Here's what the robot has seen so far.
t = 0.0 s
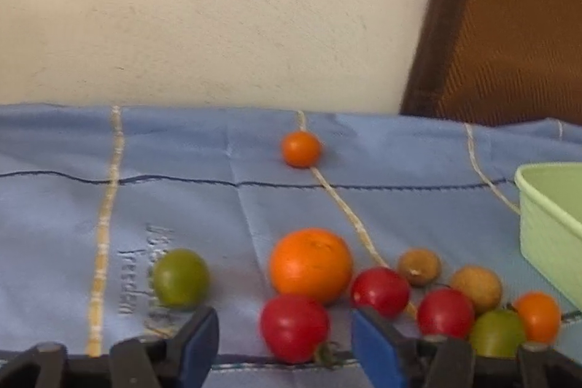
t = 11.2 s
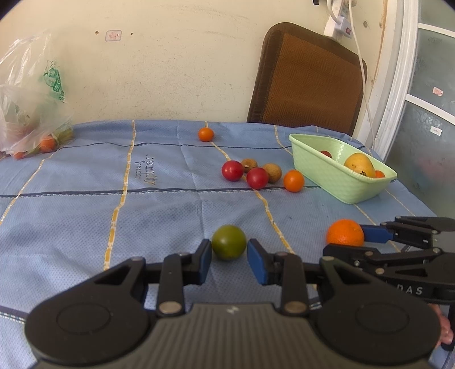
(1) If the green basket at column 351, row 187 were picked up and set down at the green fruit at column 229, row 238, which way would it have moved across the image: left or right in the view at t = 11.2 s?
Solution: Left.
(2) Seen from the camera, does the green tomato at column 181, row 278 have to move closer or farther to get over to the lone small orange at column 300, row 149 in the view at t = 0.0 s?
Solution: Farther.
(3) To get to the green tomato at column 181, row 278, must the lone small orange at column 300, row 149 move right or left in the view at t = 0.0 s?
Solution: Left.
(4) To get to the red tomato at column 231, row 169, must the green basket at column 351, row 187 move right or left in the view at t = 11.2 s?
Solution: Left.
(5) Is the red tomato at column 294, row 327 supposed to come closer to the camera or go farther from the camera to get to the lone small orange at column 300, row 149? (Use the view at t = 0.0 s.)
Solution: Farther.
